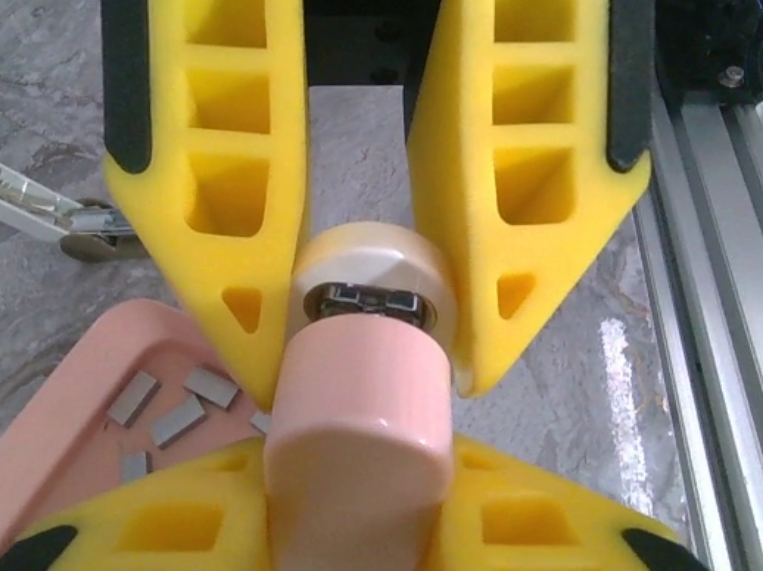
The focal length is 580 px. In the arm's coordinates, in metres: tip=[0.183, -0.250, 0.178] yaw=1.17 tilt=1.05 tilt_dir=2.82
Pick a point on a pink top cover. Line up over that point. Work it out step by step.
Pink top cover: pixel (354, 490)
Where the gripper would land: (346, 471)
Gap right in the image ≈ 0.005 m
Gap up in the image ≈ -0.010 m
Image right, in the arm's axes = (cos(yaw), sin(yaw)) = (cos(1.17), sin(1.17)) = (0.390, 0.921)
Image up, in the arm's axes = (-sin(yaw), cos(yaw)) = (-0.921, 0.390)
Move = gap right × image right + gap up × image up = 0.005 × (0.390, 0.921) + (-0.010) × (-0.921, 0.390) = (0.011, 0.001) m
New position = tip + move = (0.183, -0.250) + (0.011, 0.001) = (0.194, -0.249) m
Distance to move = √(0.011² + 0.001²) = 0.011 m
Already lined up (within 0.02 m)? 0.011 < 0.02, so yes
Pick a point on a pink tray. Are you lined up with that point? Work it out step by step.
Pink tray: pixel (39, 459)
Where the gripper would land: (346, 471)
Gap right in the image ≈ -0.153 m
Gap up in the image ≈ 0.041 m
Image right, in the arm's axes = (cos(yaw), sin(yaw)) = (cos(1.17), sin(1.17)) = (0.390, 0.921)
Image up, in the arm's axes = (-sin(yaw), cos(yaw)) = (-0.921, 0.390)
Move = gap right × image right + gap up × image up = -0.153 × (0.390, 0.921) + 0.041 × (-0.921, 0.390) = (-0.097, -0.125) m
New position = tip + move = (0.183, -0.250) + (-0.097, -0.125) = (0.086, -0.375) m
Distance to move = √((-0.097)² + (-0.125)²) = 0.158 m
Lined up (within 0.02 m)? 0.158 ≥ 0.02, so no
